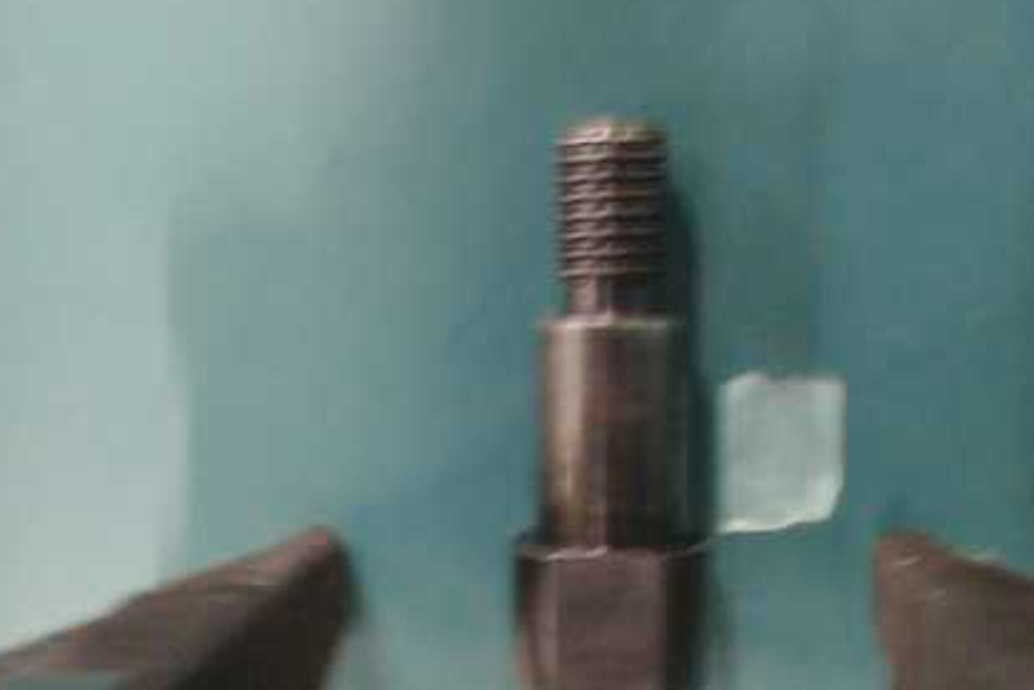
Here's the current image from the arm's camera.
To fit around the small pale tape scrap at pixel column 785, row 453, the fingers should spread 1.3 cm.
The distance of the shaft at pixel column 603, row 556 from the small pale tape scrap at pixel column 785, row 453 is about 2.5 cm.
